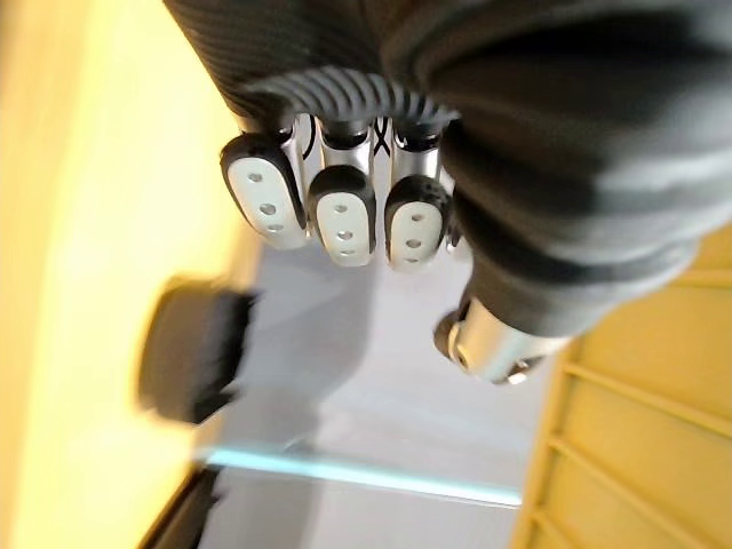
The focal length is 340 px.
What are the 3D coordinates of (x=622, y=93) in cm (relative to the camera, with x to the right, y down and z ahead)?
(3.1, -2.4, 4.3)

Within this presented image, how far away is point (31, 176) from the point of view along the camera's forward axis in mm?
187

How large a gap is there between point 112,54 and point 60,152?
0.063 metres

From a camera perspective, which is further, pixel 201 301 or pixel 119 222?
pixel 201 301

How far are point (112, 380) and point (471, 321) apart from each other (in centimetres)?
32.5

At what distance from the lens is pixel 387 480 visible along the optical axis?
0.981 metres

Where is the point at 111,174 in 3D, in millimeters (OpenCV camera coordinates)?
(-166, -69, 215)

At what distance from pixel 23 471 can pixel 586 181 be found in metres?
0.316

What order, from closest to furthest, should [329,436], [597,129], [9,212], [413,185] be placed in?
1. [597,129]
2. [413,185]
3. [9,212]
4. [329,436]

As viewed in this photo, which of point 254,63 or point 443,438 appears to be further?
point 443,438

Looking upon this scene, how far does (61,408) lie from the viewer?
0.753 ft

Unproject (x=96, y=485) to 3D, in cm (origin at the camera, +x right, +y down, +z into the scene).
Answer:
(-25.2, 18.0, 30.6)

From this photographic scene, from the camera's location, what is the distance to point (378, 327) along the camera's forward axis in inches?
37.38

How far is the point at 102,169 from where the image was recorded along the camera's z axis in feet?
0.675

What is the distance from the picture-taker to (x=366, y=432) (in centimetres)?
96.6

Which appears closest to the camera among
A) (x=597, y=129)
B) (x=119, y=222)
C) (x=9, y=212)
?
(x=597, y=129)

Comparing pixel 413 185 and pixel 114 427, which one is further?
pixel 114 427

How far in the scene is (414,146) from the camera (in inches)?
4.31

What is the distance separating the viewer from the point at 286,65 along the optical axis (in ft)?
0.227

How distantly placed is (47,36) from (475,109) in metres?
0.257

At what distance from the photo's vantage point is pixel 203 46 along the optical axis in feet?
0.221

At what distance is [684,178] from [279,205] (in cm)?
9.7
